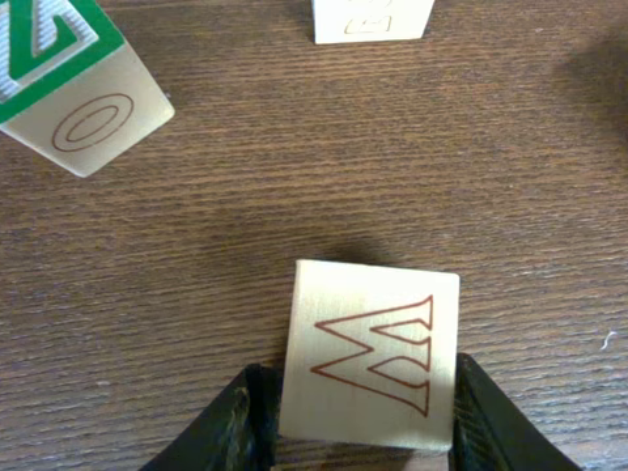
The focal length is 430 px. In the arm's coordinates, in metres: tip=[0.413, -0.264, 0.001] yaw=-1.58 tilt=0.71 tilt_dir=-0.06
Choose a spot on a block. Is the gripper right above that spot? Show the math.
Block: at (368, 381)
Going straight down, the gripper lands at: (342, 386)
Gap right in the image ≈ 0.005 m
Gap up in the image ≈ 0.003 m
Image right, in the arm's axes = (cos(yaw), sin(yaw)) = (cos(-1.58), sin(-1.58)) = (-0.009, -1.000)
Image up, in the arm's axes = (-sin(yaw), cos(yaw)) = (1.000, -0.009)
Move = gap right × image right + gap up × image up = 0.005 × (-0.009, -1.000) + 0.003 × (1.000, -0.009) = (0.003, -0.005) m
New position = tip + move = (0.413, -0.264) + (0.003, -0.005) = (0.416, -0.269) m
Length of the move = √(0.003² + (-0.005)²) = 0.006 m
Lined up (within 0.02 m)? 0.006 < 0.02, so yes
